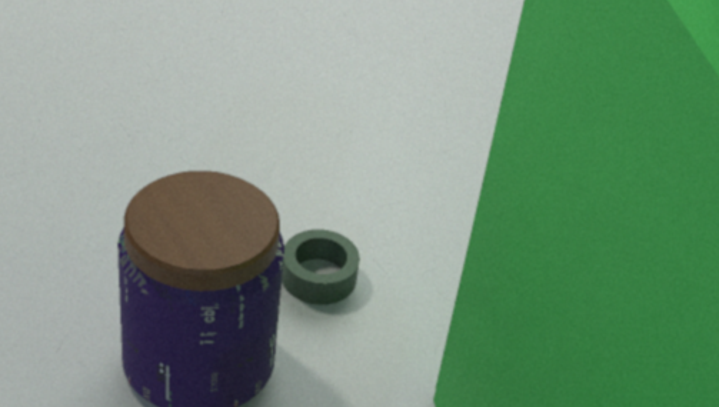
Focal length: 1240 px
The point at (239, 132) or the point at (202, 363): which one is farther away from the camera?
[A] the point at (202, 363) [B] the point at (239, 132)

B

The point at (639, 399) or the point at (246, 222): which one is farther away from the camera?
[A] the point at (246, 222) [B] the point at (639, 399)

A

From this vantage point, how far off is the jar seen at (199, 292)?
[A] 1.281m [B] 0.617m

B

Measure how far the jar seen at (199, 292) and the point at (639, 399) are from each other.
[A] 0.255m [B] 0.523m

A

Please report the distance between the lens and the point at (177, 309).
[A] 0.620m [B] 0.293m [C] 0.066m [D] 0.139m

A

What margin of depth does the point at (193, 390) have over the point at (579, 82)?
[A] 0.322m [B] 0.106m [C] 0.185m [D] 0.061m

C

